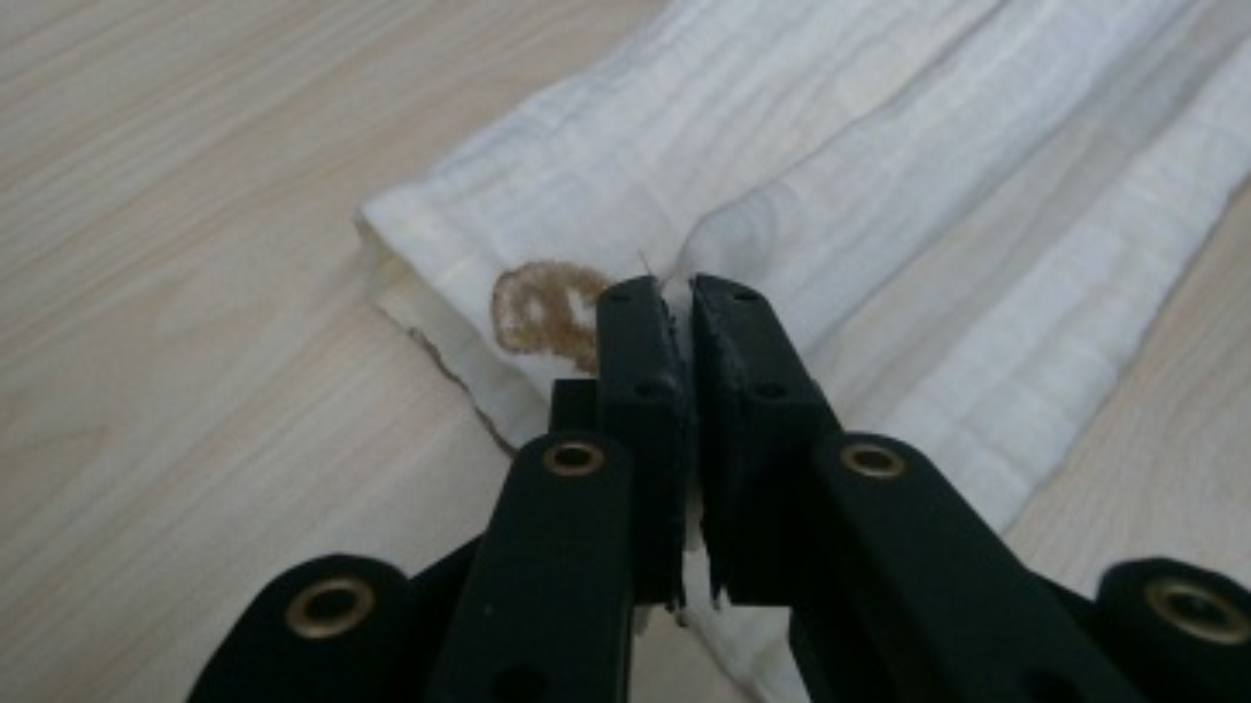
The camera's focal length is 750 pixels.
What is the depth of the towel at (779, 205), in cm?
16.7
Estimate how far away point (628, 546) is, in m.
0.06
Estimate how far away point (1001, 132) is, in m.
0.17
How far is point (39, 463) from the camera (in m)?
0.15
